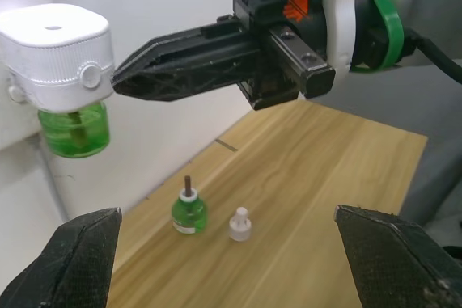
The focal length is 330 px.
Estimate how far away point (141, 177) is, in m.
0.42
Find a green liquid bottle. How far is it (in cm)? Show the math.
Location: (74, 132)
Opposite edges: (44, 136), (108, 127)
Size in pixels = √((108 − 44)² + (136 − 127)²) = 65 px
Actual size ≈ 4.0 cm
Distance from the camera = focal length × actual size ÷ size in pixels = 330 × 4.0 ÷ 65 = 20.3 cm
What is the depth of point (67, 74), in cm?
16.6
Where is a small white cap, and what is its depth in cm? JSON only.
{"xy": [239, 226], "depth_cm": 38.3}
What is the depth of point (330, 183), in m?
0.46
